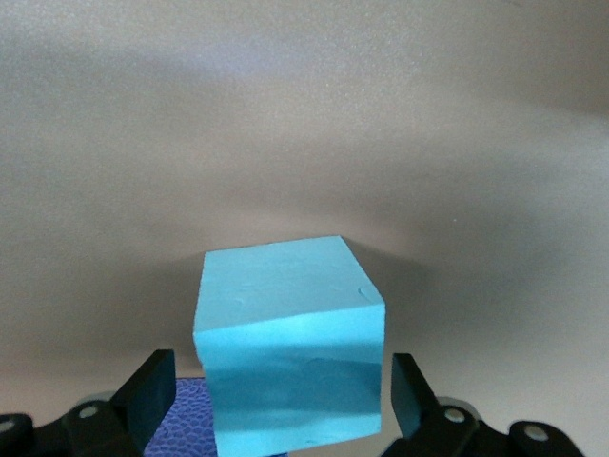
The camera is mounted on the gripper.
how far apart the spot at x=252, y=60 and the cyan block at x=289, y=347 103 mm
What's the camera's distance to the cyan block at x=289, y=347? 117 mm
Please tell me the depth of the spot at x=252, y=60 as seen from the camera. 136 mm
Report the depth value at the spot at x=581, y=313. 210 mm
